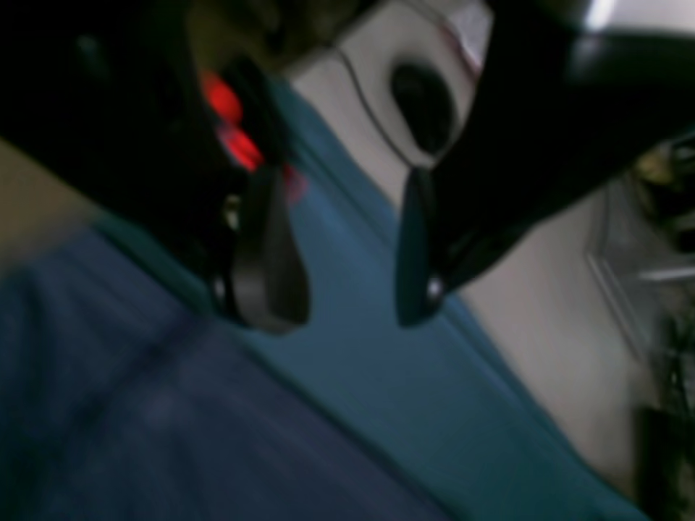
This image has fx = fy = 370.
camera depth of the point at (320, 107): 32 cm
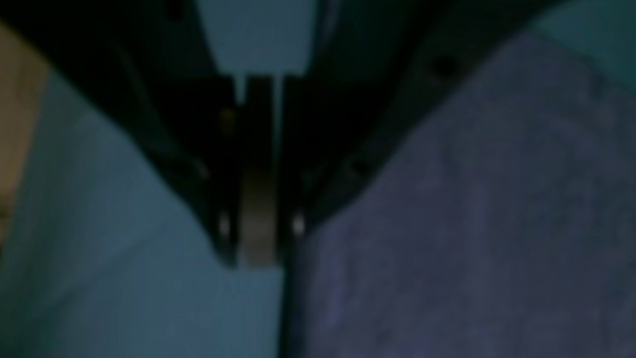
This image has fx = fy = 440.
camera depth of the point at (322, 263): 17 cm
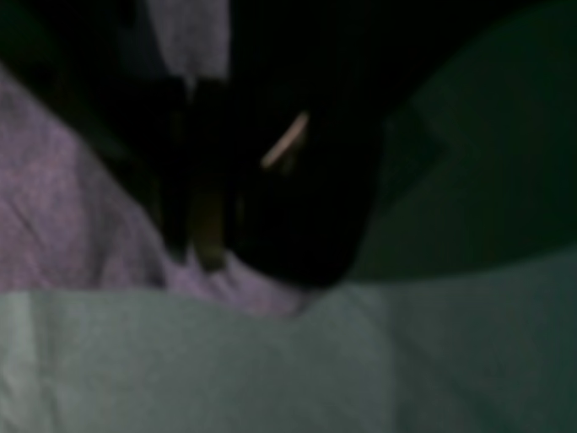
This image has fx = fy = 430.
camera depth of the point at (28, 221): 17 cm
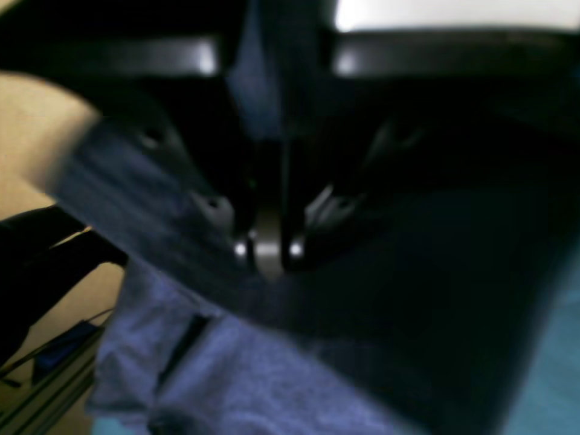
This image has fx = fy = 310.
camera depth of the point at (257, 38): 15 cm
